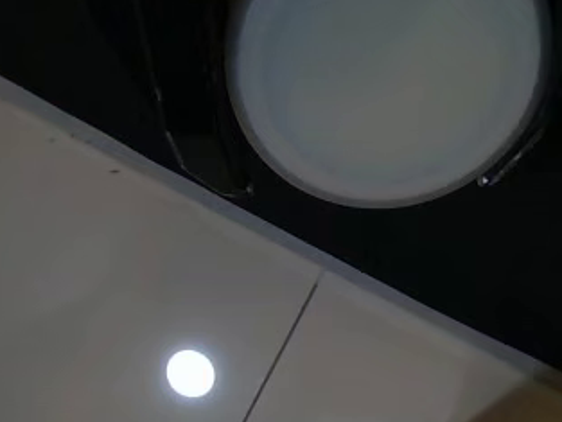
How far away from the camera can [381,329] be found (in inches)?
29.92

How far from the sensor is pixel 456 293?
0.745 metres

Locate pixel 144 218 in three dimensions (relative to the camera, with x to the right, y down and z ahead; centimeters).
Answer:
(-14.6, 0.9, 77.4)

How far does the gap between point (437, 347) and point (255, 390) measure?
0.673ft

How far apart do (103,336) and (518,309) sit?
45.4 centimetres

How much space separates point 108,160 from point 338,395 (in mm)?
356

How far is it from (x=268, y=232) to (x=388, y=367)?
196 millimetres

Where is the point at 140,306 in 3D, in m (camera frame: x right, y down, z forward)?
(-0.154, 0.106, 0.789)

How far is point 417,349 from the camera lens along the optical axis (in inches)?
29.87

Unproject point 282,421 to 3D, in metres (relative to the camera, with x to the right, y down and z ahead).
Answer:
(0.002, 0.236, 0.788)

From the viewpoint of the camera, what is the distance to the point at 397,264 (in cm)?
74.7

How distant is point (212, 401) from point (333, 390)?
5.36 inches

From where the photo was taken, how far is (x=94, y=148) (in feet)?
2.528

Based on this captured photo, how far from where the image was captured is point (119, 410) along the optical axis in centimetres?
80.7

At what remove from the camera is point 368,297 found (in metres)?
0.757

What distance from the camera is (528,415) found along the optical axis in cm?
75.7

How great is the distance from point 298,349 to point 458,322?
17.4cm

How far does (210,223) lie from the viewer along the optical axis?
0.766 meters
